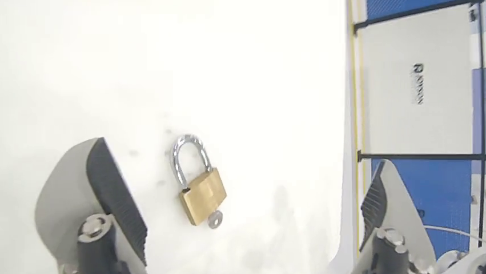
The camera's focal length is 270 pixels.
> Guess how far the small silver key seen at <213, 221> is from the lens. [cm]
27.9 cm.
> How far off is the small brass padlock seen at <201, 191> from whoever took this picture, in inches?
9.8 in.
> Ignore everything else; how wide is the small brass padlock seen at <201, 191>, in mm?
40 mm.
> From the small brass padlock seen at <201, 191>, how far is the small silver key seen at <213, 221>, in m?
0.046 m.
